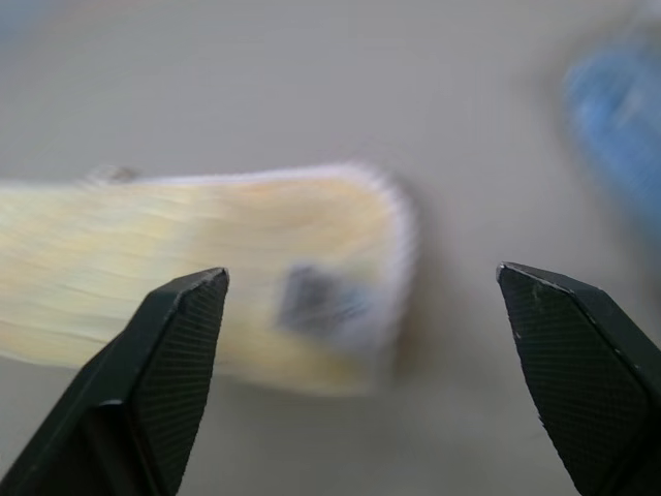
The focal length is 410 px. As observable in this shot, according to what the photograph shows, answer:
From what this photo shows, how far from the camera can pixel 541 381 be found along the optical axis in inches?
3.25

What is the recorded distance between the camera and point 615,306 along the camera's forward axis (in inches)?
2.78

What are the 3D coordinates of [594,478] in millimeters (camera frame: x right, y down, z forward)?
(45, 39, 67)

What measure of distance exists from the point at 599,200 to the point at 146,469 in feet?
0.549

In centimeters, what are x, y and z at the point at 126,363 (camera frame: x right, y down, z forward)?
(-3.0, 1.8, 6.1)

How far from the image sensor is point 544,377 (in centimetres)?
8.2

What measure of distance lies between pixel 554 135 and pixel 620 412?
5.72 inches

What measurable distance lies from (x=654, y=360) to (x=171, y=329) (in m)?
0.076

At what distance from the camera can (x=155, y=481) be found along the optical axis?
0.206 feet

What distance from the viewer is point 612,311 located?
0.228 ft

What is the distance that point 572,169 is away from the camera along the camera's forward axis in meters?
0.163

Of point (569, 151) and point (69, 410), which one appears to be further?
point (569, 151)

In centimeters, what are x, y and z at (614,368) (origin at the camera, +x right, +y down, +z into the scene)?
(4.5, 1.9, 6.3)

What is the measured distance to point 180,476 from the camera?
71mm

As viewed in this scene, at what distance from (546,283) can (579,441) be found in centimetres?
2.9

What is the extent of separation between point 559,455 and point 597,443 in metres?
0.012

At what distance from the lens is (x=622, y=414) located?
0.201 ft

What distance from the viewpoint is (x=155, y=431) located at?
6.3 centimetres
